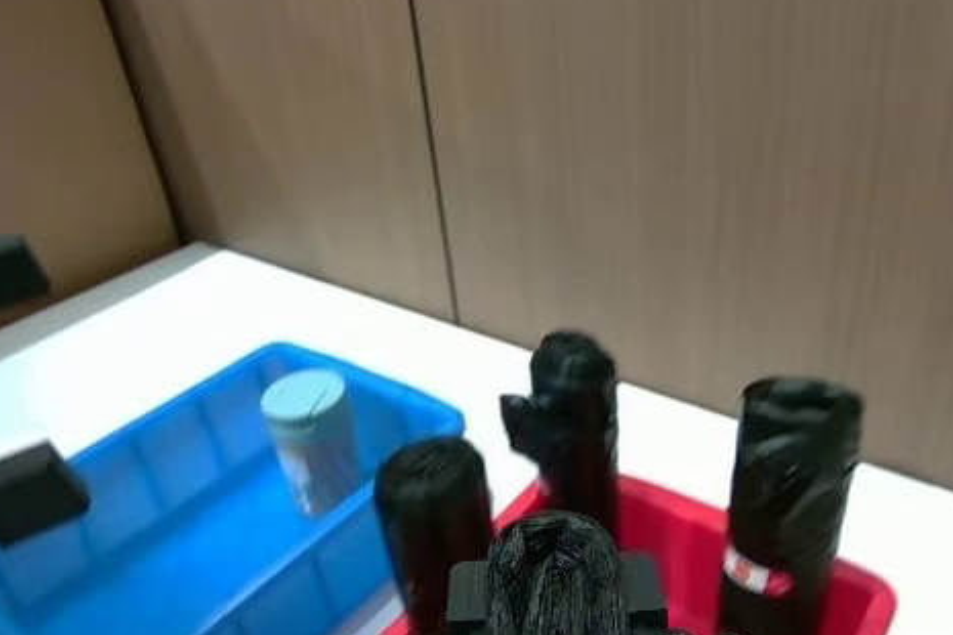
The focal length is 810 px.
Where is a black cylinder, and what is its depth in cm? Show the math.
Position in the image: (431, 490)
Opposite edges: (390, 552), (491, 525)
Apparent span = sqrt((491 - 390)^2 + (552 - 525)^2) = 105 px
Actual span: about 3.7 cm
Distance from the camera = focal length * actual span / apparent span = 810 * 3.7 / 105 = 28.5 cm
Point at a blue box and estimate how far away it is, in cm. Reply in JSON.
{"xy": [154, 613], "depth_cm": 44.4}
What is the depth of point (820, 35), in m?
0.409
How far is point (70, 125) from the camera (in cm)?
75.8
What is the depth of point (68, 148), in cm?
76.3
